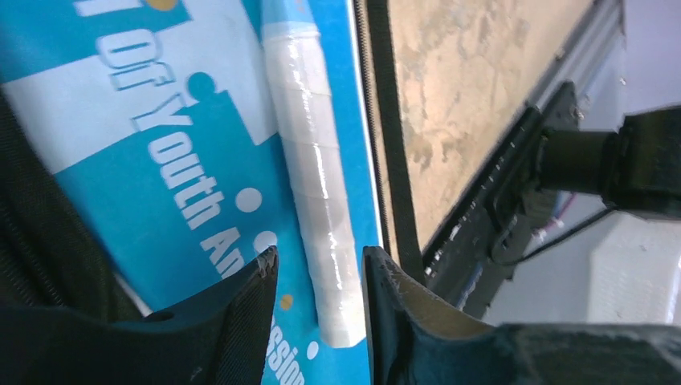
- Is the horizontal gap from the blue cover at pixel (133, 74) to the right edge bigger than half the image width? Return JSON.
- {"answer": "yes"}
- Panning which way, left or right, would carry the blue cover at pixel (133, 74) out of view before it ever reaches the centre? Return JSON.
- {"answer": "right"}
